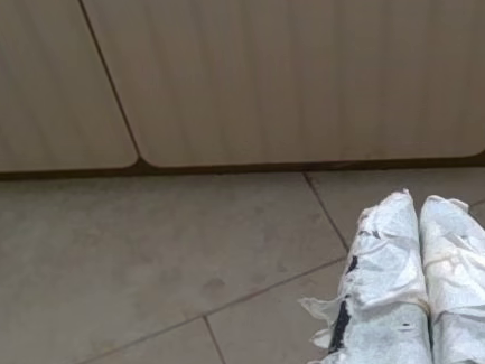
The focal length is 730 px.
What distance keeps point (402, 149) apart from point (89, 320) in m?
0.423

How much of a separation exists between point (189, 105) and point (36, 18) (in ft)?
0.578

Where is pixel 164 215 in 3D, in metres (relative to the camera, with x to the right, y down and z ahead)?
(-0.093, 0.045, 0.945)

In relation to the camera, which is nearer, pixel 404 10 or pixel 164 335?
pixel 404 10

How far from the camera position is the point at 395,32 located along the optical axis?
0.741 metres

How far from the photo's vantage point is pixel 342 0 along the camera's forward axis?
71.7cm

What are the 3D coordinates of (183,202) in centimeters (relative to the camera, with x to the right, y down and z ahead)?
(-7.1, 2.9, 95.5)

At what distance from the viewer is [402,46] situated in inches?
29.75

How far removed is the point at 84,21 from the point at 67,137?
0.178 meters

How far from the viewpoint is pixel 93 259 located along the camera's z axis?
0.916m

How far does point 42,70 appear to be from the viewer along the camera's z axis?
2.677 feet

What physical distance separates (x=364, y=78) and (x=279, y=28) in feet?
0.370

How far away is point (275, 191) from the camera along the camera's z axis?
0.948 metres

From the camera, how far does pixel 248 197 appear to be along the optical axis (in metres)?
0.948

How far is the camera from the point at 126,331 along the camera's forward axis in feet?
2.775

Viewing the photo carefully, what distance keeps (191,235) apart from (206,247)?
0.027 metres

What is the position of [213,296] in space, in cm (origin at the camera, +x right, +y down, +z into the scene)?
(-3.2, 13.5, 86.1)

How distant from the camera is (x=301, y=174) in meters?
0.961

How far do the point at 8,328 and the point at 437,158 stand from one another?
56.7 centimetres
